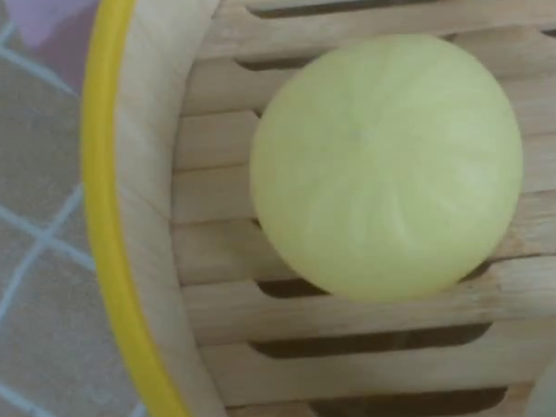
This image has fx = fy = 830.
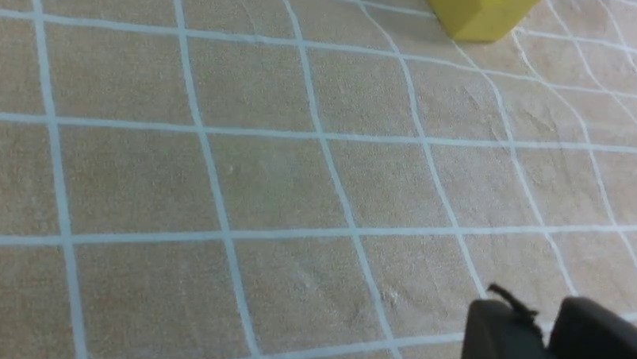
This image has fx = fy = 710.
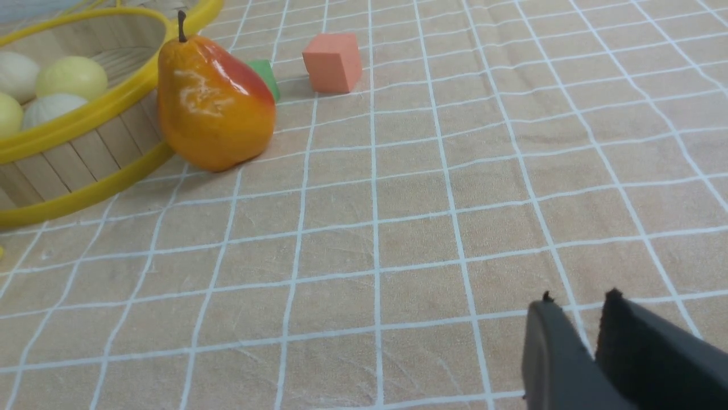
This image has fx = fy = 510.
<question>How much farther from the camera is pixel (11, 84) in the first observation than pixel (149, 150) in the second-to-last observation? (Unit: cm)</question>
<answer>5 cm.</answer>
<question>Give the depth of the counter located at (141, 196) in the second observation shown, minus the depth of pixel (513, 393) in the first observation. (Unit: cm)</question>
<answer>4 cm.</answer>
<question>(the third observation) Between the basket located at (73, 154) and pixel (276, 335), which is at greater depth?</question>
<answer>The basket located at (73, 154).</answer>
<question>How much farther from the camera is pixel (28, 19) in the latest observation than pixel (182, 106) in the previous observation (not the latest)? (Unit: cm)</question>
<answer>52 cm.</answer>
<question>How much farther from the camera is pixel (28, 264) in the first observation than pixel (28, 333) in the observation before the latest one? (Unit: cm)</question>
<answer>8 cm.</answer>
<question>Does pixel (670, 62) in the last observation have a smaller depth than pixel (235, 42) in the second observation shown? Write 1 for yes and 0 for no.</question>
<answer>0</answer>
